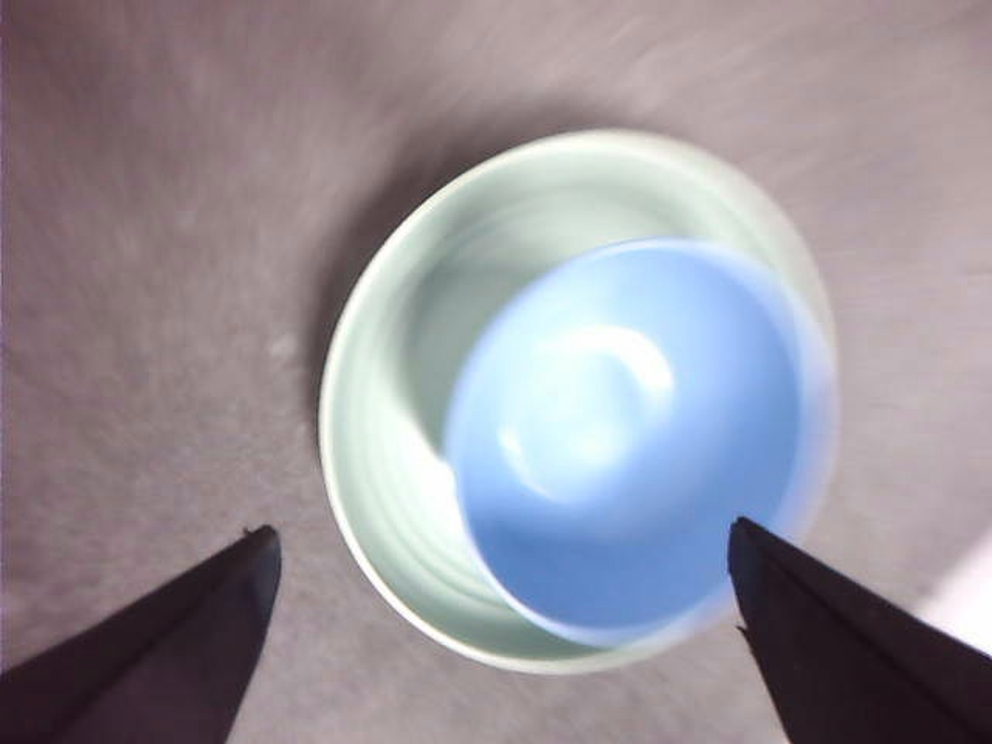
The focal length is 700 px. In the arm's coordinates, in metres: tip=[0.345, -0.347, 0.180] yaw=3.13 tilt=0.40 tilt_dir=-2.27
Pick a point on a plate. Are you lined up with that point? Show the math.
Plate: pixel (394, 363)
Going straight down, the gripper lands at: (411, 430)
Error right in the picture ≈ -0.006 m
Error up in the picture ≈ 0.026 m
Picture right, in the arm's axes = (cos(yaw), sin(yaw)) = (cos(3.13), sin(3.13)) = (-1.000, 0.012)
Picture up, in the arm's axes = (-sin(yaw), cos(yaw)) = (-0.012, -1.000)
Move = error right · picture right + error up · picture up = -0.006 · (-1.000, 0.012) + 0.026 · (-0.012, -1.000) = (0.006, -0.026) m
Goal = tip + move = (0.345, -0.347) + (0.006, -0.026) = (0.351, -0.373) m
Distance to move = √(0.006² + (-0.026)²) = 0.027 m
Lined up (within 0.02 m)? 0.027 ≥ 0.02, so no
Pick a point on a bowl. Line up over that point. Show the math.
Bowl: pixel (622, 433)
Going straight down, the gripper lands at: (411, 430)
Error right in the picture ≈ 0.088 m
Error up in the picture ≈ -0.006 m
Picture right, in the arm's axes = (cos(yaw), sin(yaw)) = (cos(3.13), sin(3.13)) = (-1.000, 0.012)
Picture up, in the arm's axes = (-sin(yaw), cos(yaw)) = (-0.012, -1.000)
Move = error right · picture right + error up · picture up = 0.088 · (-1.000, 0.012) + (-0.006) · (-0.012, -1.000) = (-0.088, 0.007) m
Goal = tip + move = (0.345, -0.347) + (-0.088, 0.007) = (0.257, -0.340) m
Distance to move = √((-0.088)² + 0.007²) = 0.088 m
Lined up to begin with (within 0.02 m)? 0.088 ≥ 0.02, so no
